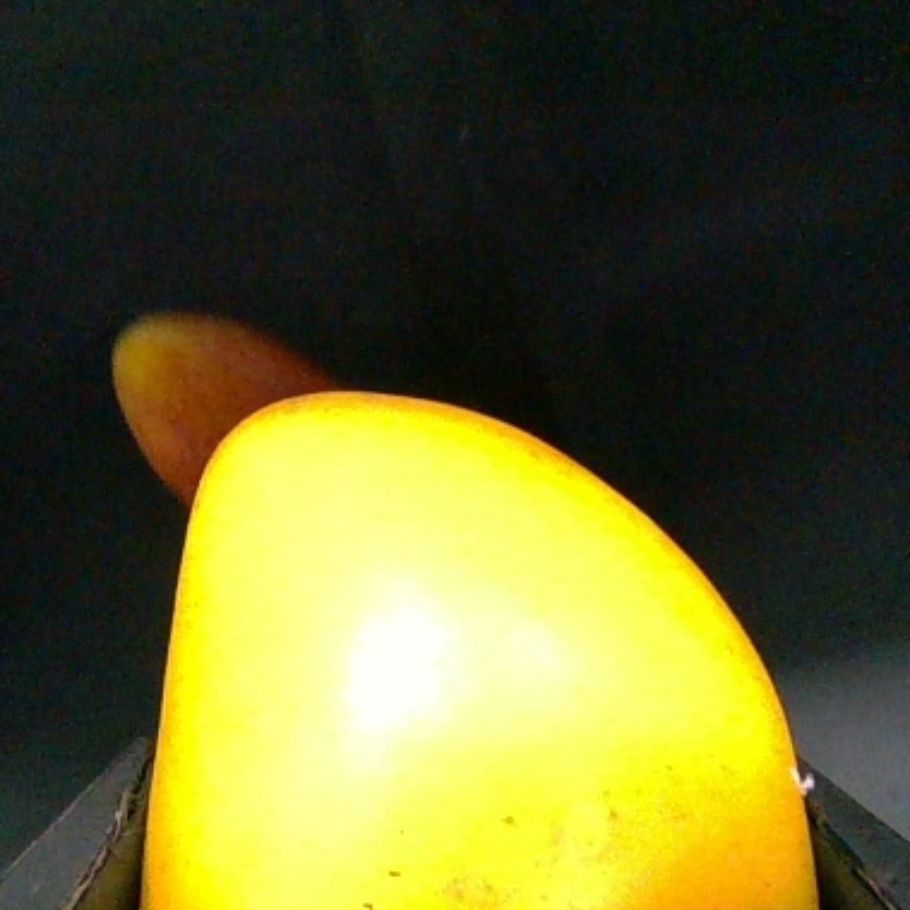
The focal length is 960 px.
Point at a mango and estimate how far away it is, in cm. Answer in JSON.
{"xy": [481, 870], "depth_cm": 6.8}
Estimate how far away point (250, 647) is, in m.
0.077
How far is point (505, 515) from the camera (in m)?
0.080
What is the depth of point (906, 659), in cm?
24.8
